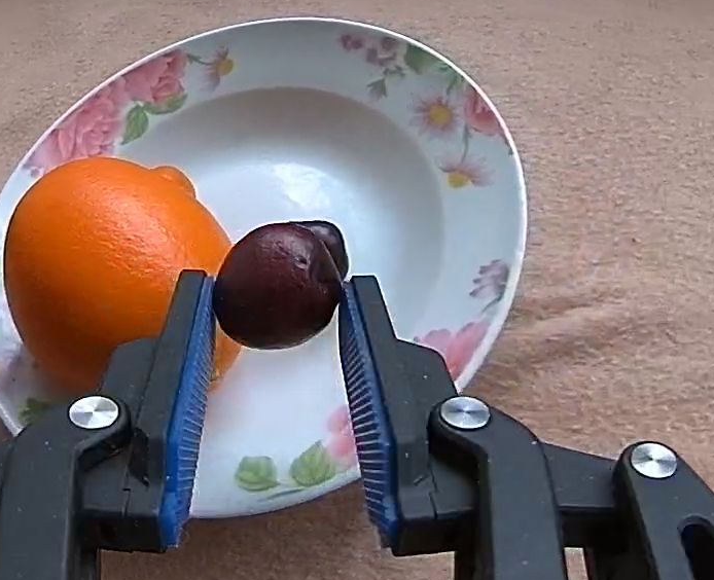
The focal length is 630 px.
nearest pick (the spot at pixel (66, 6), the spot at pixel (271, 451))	spot at pixel (271, 451)
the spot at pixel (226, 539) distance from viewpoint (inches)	6
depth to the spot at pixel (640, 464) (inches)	3
